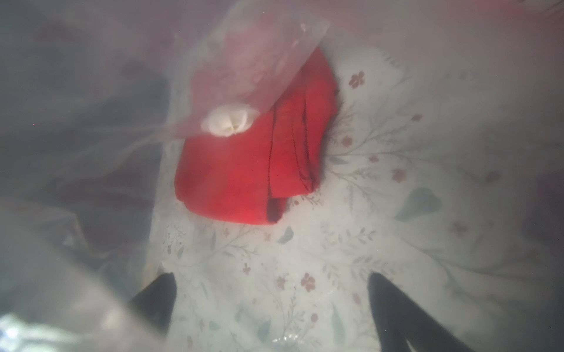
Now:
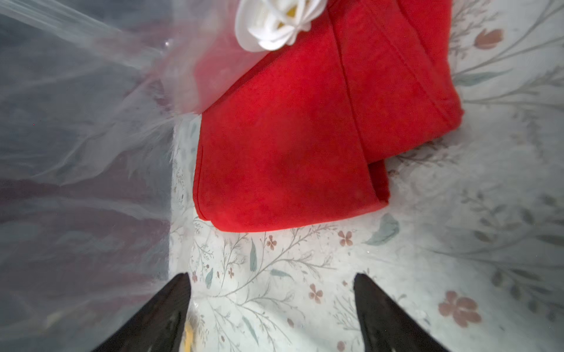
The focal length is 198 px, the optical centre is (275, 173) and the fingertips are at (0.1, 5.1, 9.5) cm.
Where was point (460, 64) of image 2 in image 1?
[334, 150]
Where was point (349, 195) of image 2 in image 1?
[257, 213]
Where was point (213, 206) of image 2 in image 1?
[187, 195]
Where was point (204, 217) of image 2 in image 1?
[181, 199]
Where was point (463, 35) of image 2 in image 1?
[339, 133]
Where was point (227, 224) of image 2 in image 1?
[195, 208]
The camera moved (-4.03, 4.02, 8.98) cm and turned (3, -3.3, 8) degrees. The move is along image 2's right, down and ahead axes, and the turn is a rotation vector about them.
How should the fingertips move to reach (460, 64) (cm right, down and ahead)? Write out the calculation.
Same point in image 1: (334, 150)
Lens distortion: small
Without the rotation = (334, 150) rotated by (-3, 3.3, -8) degrees = (343, 151)
Parallax in x = 343 - 460 = -117 px
Pixels from centre = 343 - 275 = 68 px
Depth = (focal length * move right - pixels from centre * move ahead) / parallax = (198 * (-4.03) - 68 * 8.98) / (-117) = (-797.94 - 610.64) / (-117) = -1408.58 / (-117) = 12.0 cm
Right of the camera: about 11.3 cm
Down from the camera: about -6.1 cm
From the fingertips = (right, down, depth) - fingertips = (11.3, -6.1, 12.0) - (0.1, 5.1, 9.5) = (11.2, -11.2, 2.5) cm
Would the fingertips close on that exact spot? no
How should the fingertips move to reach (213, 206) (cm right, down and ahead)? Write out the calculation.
Same point in image 1: (187, 195)
Lens distortion: small, but non-square pixels can throw off triangulation
Depth: about 24.2 cm
Right of the camera: about -7.6 cm
Down from the camera: about 3.8 cm
From the fingertips = (right, down, depth) - fingertips = (-7.6, 3.8, 24.2) - (0.1, 5.1, 9.5) = (-7.7, -1.3, 14.7) cm
Would the fingertips close on that exact spot? no
